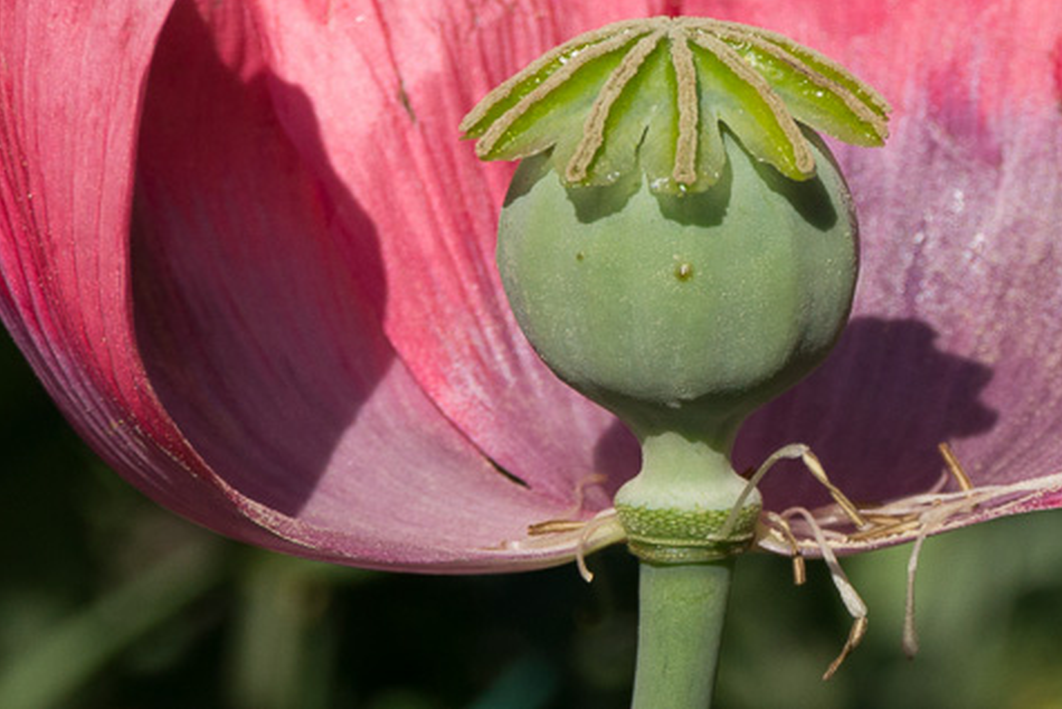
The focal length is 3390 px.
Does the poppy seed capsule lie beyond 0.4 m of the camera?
No.

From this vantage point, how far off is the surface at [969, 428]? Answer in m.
0.204 m.

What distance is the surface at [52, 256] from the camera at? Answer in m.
0.184 m.

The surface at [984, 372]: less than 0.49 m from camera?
Yes.

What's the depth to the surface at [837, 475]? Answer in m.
0.207 m.

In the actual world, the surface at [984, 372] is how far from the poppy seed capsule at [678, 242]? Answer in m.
0.033 m.

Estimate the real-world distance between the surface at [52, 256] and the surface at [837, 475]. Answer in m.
0.052 m.

